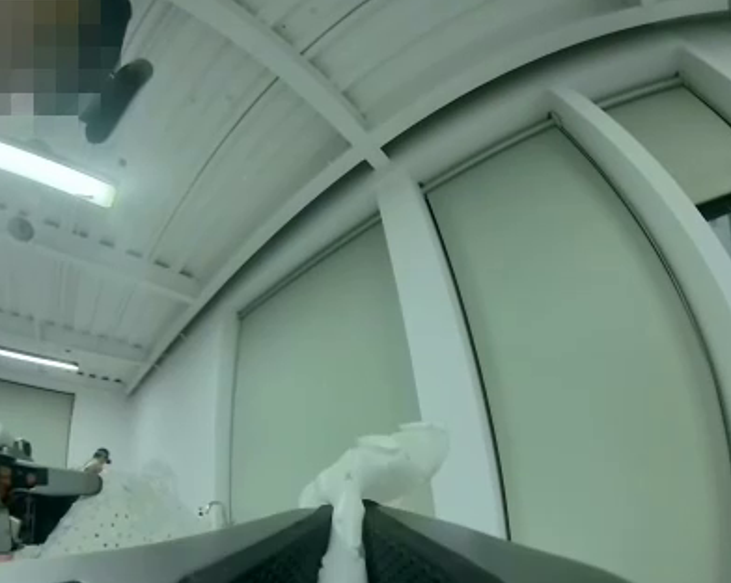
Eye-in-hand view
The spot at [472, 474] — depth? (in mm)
741 millimetres
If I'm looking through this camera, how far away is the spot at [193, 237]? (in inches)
78.2 inches
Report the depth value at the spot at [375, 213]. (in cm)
174.8 centimetres
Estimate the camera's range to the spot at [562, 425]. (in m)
0.759 metres
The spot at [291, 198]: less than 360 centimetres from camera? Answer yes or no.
yes
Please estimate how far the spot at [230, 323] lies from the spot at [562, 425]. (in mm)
2316 millimetres
